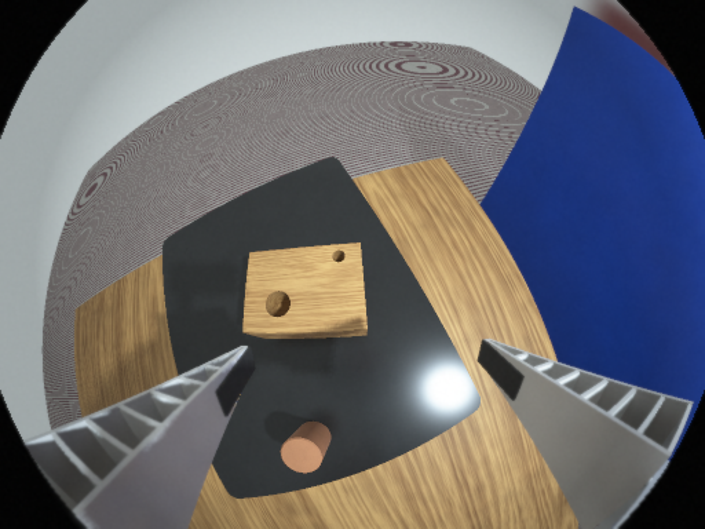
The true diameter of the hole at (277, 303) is 26 millimeters.
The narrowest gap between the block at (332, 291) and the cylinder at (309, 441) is 98 millimeters.
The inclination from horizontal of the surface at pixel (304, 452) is 0 deg.
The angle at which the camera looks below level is 67 deg.
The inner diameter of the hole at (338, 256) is 13 millimeters.
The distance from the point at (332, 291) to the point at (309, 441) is 142 millimeters.
